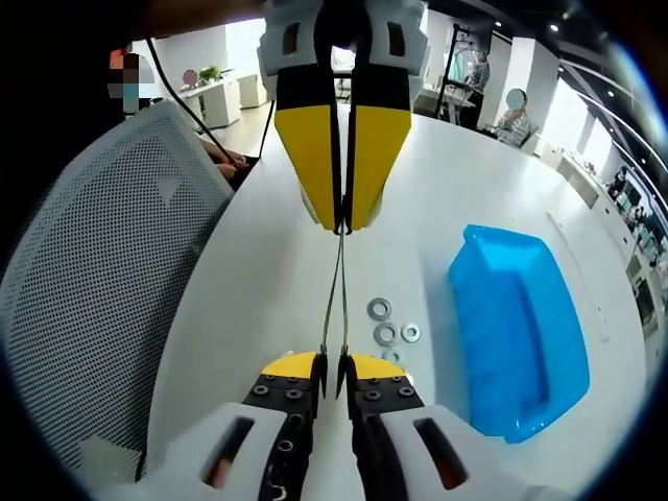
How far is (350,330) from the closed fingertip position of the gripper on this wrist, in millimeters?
31

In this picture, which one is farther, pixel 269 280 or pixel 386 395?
pixel 269 280

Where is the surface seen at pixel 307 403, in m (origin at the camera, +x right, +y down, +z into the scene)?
(-0.009, 0.051, 0.063)

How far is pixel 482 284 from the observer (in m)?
0.131

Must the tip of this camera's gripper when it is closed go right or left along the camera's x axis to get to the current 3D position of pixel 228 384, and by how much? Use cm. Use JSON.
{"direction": "left", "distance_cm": 7.8}

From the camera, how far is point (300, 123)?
0.066m

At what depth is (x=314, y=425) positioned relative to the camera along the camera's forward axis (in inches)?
4.33

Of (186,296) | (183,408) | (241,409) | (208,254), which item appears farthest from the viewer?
(208,254)

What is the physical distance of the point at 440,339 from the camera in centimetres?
15.0

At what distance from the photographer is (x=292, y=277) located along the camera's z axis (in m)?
0.181

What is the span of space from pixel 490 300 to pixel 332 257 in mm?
135

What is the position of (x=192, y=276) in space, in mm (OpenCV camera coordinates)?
(-133, 19, 175)

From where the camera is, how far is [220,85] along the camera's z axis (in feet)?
6.734

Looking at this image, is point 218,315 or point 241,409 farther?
point 218,315

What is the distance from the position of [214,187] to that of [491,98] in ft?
14.560

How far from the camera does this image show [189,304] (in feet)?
0.514

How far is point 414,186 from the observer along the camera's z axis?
0.926 ft

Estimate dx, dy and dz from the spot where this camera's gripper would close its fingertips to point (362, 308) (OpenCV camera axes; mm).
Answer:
(17, -21, 41)

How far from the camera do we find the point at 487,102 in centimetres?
243.8

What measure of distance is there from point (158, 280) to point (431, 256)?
272mm

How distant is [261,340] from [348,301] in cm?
7.3

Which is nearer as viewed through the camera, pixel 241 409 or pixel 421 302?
pixel 241 409

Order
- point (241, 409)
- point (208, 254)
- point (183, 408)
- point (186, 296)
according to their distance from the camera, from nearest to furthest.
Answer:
point (241, 409) → point (183, 408) → point (186, 296) → point (208, 254)

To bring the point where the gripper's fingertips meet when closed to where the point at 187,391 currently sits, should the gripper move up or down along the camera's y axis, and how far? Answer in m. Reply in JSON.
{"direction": "down", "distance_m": 0.038}

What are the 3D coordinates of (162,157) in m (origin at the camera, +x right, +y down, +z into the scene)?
(-0.185, -0.105, 0.164)

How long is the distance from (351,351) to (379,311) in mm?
39

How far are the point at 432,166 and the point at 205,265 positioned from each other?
363mm
